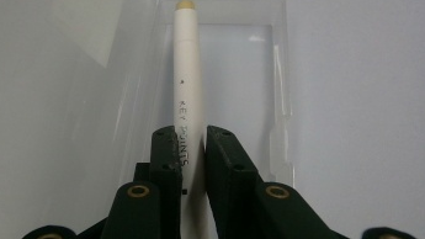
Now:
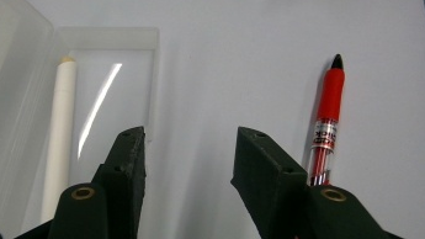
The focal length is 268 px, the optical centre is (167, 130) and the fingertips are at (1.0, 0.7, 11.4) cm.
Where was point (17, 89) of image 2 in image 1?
[127, 67]
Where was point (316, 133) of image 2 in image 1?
out of view
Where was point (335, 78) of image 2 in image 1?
out of view
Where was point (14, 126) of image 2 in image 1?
[121, 109]
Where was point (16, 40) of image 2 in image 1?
[126, 9]
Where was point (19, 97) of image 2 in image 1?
[127, 77]
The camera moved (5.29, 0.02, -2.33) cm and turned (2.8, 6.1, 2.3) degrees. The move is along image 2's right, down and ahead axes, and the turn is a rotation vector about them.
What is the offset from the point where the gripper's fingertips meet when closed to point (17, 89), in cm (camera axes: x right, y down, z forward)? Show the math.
In image 1: (127, 67)
Lens distortion: small
With the camera's turn undone = (127, 67) rotated by (-2.8, -6.1, -2.3) degrees = (96, 82)
Disparity in x = 96 - 17 = 79 px
Pixels from centre = 96 - 167 = -71 px
Depth = (focal length * move right - pixels from centre * move ahead) / disparity = (268 * 5.29 - (-71) * (-2.33)) / 79 = (1417.72 - 165.43) / 79 = 1252.29 / 79 = 15.9 cm
Right of the camera = (x - centre x) * depth / focal length = (17 - 167) * 15.9 / 268 = -8.9 cm
Down from the camera = (y - centre y) * depth / focal length = (89 - 130) * 15.9 / 268 = -2.4 cm
From the fingertips = (right, down, depth) - fingertips = (-8.9, -2.4, 15.9) - (1.0, 0.7, 11.4) = (-9.9, -3.1, 4.5) cm
Would the fingertips close on that exact spot? no
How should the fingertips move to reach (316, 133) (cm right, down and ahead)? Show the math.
In image 1: out of view, so can't triangulate
Depth by eye: about 15.2 cm
Right of the camera = (x - centre x) * depth / focal length = (316 - 167) * 15.2 / 268 = 8.5 cm
Down from the camera = (y - centre y) * depth / focal length = (133 - 130) * 15.2 / 268 = 0.2 cm
From the fingertips = (right, down, depth) - fingertips = (8.5, 0.2, 15.2) - (1.0, 0.7, 11.4) = (7.5, -0.5, 3.8) cm
Would the fingertips close on that exact spot? no
